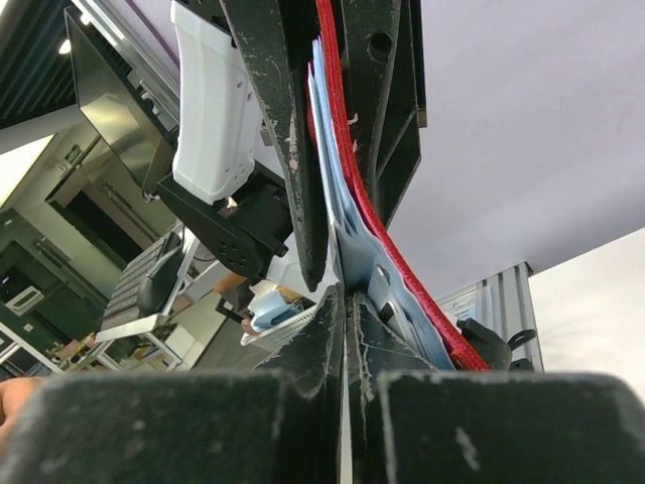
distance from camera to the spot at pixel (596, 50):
51.7 centimetres.
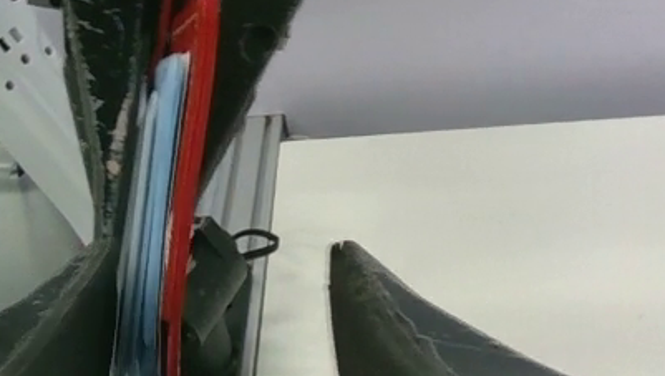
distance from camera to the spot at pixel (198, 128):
13.1 centimetres.
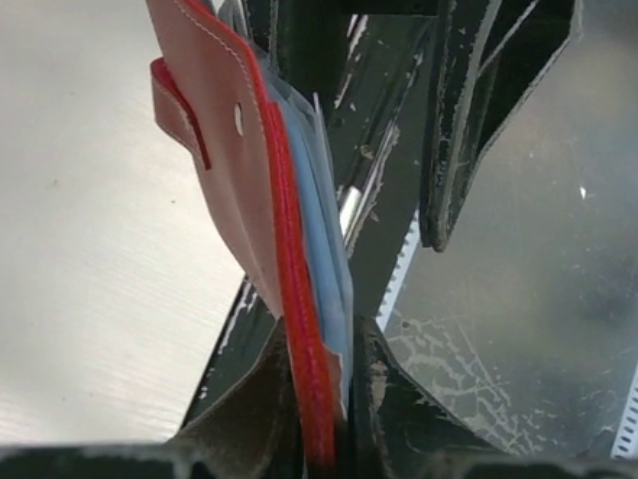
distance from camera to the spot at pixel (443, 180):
13.1 centimetres.
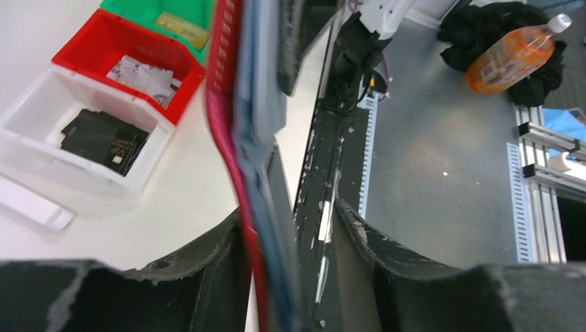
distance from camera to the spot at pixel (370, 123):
61.7 centimetres.
